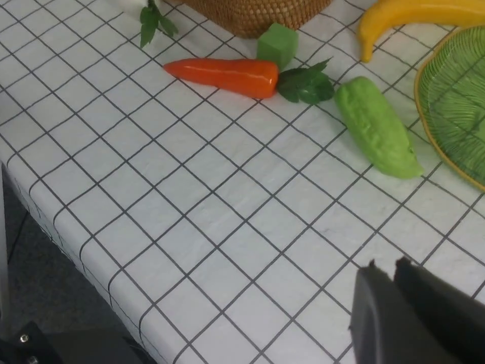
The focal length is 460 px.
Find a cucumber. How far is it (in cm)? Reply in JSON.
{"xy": [370, 119], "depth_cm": 45.6}
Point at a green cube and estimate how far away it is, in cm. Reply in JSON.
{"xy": [278, 40], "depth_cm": 53.0}
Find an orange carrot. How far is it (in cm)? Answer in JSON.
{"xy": [245, 76], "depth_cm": 51.4}
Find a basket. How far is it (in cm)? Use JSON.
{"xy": [245, 16], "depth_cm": 55.4}
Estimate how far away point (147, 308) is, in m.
0.422
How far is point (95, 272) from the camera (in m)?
0.452
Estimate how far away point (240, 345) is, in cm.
40.0
